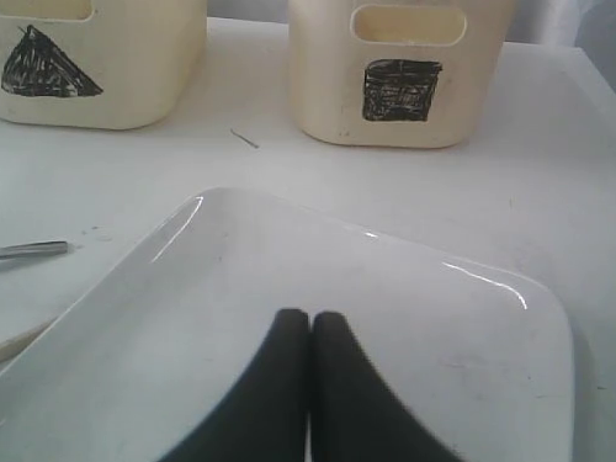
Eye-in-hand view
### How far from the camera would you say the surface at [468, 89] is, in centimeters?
Roughly 46.5 centimeters.

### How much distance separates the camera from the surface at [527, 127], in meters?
Roughly 0.554 meters.

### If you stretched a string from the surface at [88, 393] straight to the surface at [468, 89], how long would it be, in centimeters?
My estimate is 33.9 centimeters.

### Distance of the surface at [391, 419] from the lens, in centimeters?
I'd estimate 8.1 centimeters.

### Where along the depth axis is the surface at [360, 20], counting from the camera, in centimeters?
Estimated at 44.3 centimeters.

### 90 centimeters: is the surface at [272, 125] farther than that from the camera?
No

